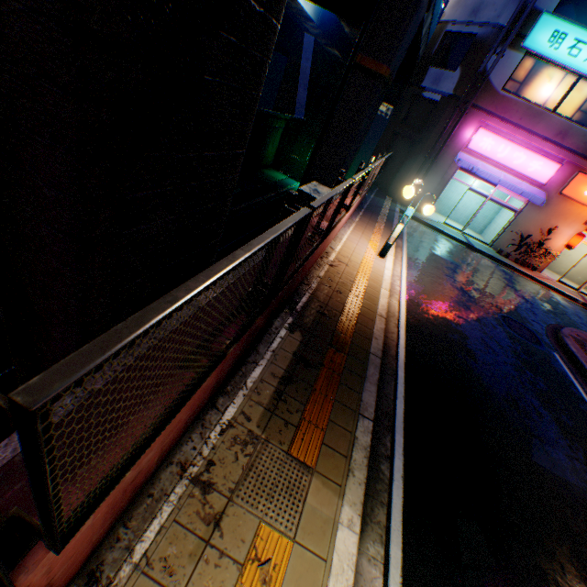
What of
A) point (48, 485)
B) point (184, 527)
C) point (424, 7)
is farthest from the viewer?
point (424, 7)

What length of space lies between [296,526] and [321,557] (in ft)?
1.01

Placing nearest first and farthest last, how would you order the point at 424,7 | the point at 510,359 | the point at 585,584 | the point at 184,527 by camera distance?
the point at 184,527
the point at 585,584
the point at 510,359
the point at 424,7

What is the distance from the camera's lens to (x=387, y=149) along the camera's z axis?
63.0 feet

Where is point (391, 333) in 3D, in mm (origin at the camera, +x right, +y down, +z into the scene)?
(2106, 860, 6328)

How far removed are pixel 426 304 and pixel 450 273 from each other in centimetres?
415

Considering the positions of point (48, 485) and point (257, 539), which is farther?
point (257, 539)

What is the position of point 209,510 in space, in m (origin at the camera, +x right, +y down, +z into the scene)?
(-0.73, 1.88, 2.54)

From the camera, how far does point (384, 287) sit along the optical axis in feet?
24.8

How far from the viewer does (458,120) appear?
50.5 feet

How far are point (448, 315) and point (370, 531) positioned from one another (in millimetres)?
6538

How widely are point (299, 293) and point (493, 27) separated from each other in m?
17.5

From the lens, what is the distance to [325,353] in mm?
4703

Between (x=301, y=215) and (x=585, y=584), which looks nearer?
(x=301, y=215)

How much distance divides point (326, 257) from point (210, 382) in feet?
17.7

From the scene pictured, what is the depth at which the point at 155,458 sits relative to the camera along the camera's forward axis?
7.62 ft

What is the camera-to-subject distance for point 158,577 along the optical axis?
2.12 metres

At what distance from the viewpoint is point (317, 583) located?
8.00 feet

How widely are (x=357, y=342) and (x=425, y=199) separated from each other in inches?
618

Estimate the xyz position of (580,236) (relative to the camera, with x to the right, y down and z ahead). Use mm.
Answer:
(15312, -3062, 15680)

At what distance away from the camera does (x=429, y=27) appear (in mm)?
23141

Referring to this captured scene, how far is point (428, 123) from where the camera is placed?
16469 mm

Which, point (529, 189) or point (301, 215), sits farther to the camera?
point (529, 189)
